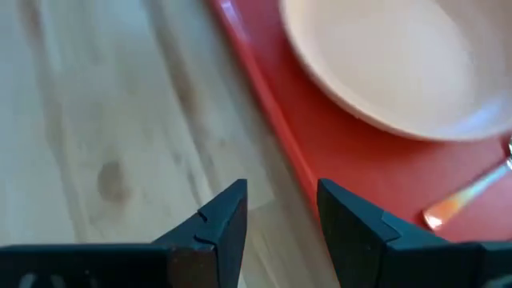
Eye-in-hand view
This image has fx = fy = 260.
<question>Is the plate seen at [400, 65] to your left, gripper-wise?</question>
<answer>No.</answer>
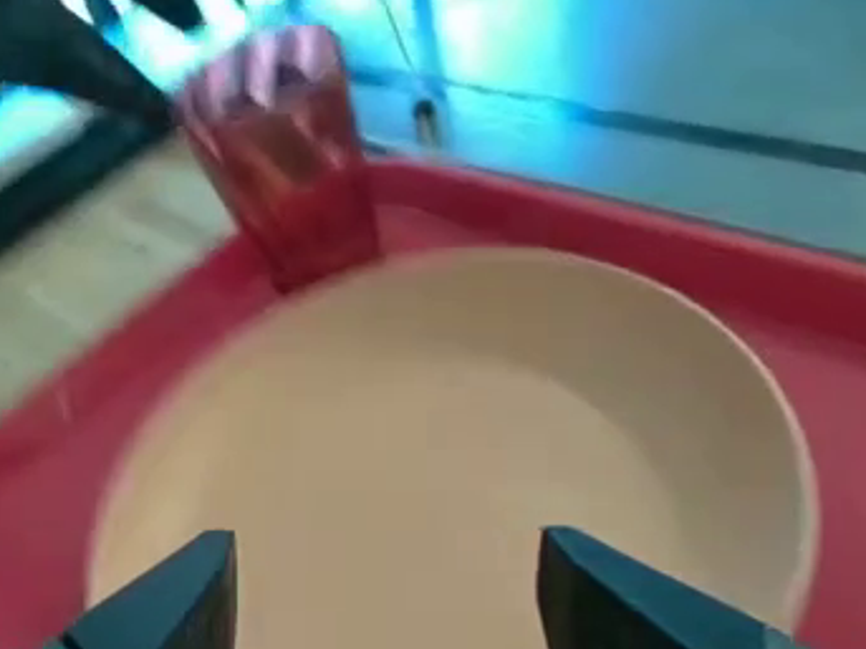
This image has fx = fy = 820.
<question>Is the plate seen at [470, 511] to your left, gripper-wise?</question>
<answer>No.</answer>
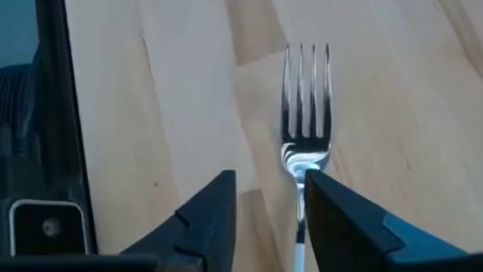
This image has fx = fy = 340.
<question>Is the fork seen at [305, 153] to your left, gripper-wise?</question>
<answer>No.</answer>
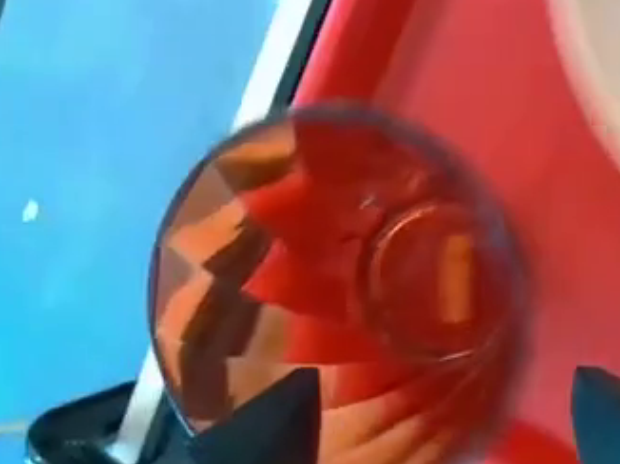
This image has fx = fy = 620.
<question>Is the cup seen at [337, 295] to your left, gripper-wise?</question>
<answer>Yes.</answer>
